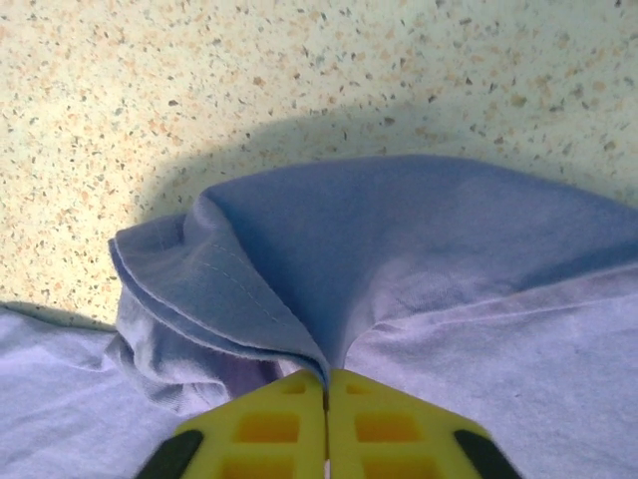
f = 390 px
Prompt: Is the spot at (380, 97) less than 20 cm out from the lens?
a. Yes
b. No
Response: a.

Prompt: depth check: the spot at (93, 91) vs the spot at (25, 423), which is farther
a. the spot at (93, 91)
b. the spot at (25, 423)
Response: b.

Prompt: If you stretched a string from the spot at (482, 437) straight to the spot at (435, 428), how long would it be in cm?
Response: 0.7 cm

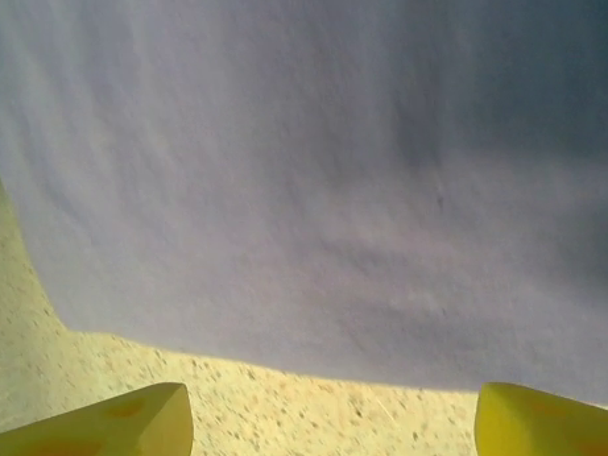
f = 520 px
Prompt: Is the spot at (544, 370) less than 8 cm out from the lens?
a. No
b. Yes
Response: a.

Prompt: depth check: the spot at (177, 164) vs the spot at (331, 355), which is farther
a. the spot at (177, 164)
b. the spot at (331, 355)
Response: a.

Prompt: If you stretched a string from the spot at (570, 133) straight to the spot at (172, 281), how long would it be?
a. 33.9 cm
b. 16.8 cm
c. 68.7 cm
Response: b.

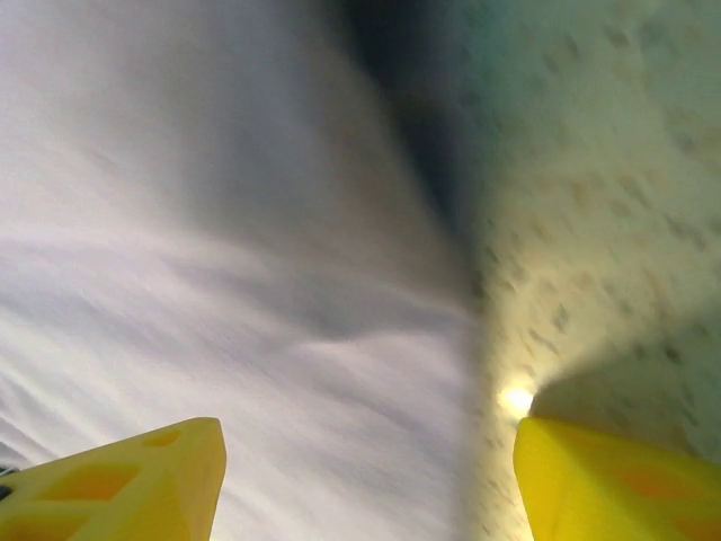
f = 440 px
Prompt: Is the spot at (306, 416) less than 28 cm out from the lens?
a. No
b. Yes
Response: b.

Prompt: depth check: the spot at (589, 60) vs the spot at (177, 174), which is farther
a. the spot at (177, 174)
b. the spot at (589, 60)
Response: a.

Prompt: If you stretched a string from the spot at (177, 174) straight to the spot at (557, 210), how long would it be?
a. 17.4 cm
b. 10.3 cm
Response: b.

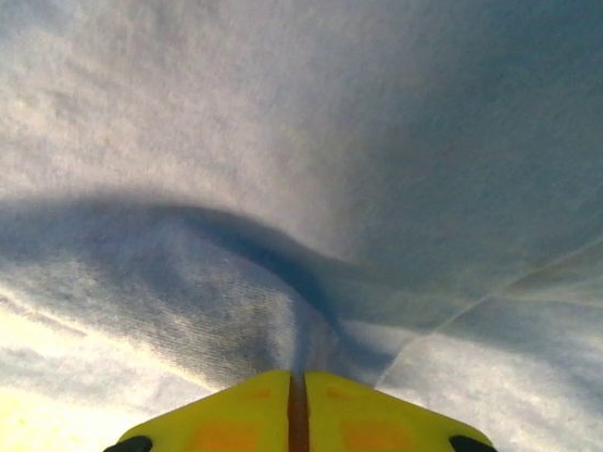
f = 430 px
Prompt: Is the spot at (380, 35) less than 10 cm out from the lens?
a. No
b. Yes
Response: b.

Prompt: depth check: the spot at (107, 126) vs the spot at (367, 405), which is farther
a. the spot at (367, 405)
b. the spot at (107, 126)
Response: b.

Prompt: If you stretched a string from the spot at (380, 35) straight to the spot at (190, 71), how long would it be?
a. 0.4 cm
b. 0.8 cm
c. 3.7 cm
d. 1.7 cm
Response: c.

